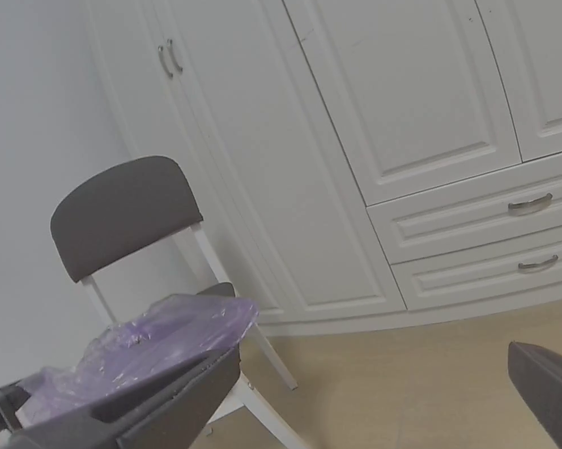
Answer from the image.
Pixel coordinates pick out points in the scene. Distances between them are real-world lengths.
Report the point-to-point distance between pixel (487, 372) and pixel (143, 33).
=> 139.5 centimetres
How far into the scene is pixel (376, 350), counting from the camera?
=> 86.0 centimetres
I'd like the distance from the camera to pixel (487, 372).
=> 56.1 centimetres
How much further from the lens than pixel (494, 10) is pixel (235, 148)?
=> 45.7 centimetres
